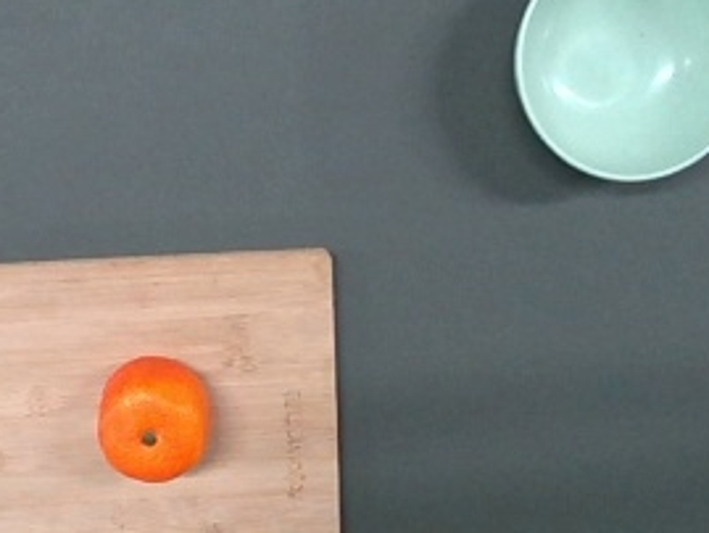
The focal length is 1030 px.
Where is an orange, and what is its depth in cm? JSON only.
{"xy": [154, 418], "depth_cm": 55.7}
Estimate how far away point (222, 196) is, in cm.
61.2
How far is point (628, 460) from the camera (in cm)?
65.5
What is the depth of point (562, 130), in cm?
59.1
